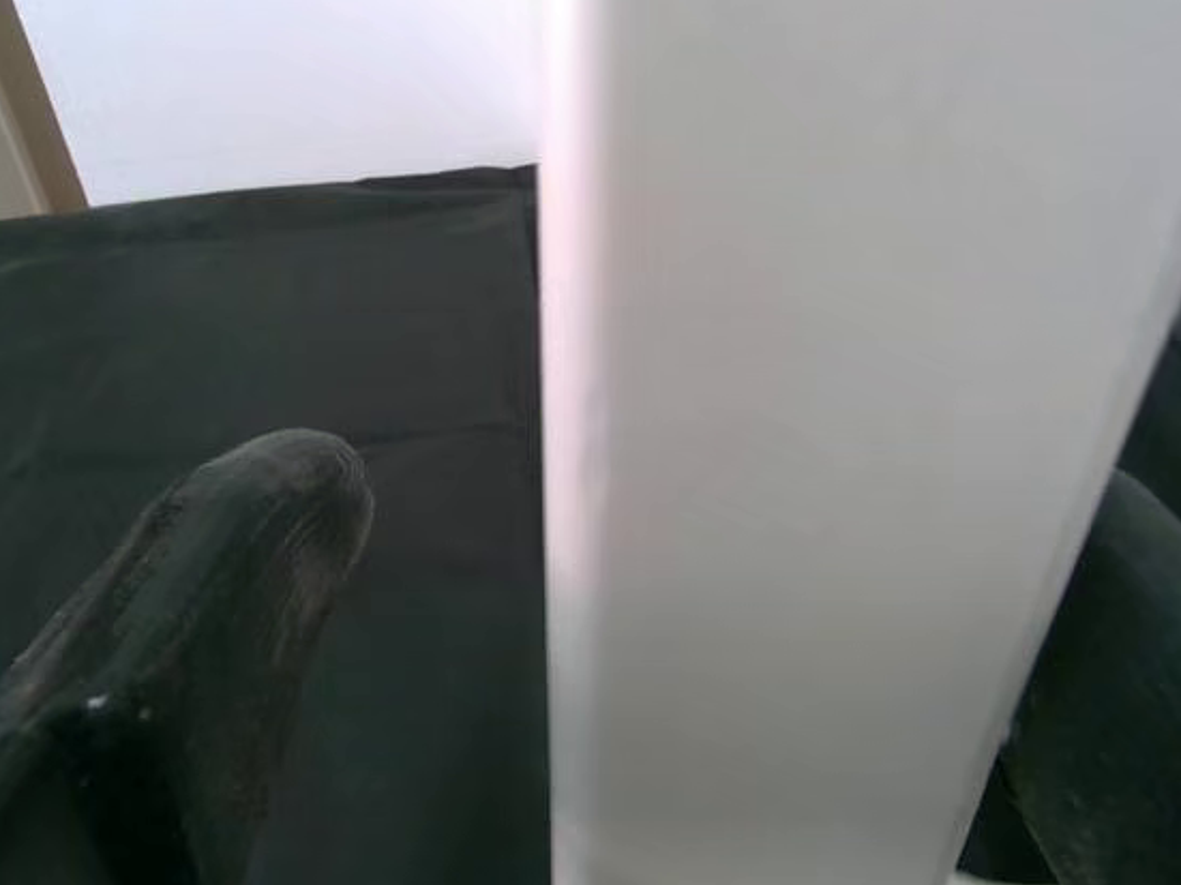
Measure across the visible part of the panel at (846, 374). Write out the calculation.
True size ≈ 4.1 cm
Edge pixels: (543, 374), (1149, 374)
Size in the image = 1149 - 543 = 606 px
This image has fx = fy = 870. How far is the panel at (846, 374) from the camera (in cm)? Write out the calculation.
Distance from the camera = focal length · true size / size in the image = 870 · 4.1 / 606 = 5.9 cm
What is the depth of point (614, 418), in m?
0.061
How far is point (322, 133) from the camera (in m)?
0.572
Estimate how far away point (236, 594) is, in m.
0.067
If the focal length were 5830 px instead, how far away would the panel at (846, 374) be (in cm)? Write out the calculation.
Distance from the camera = focal length · true size / size in the image = 5830 · 4.1 / 606 = 39.4 cm
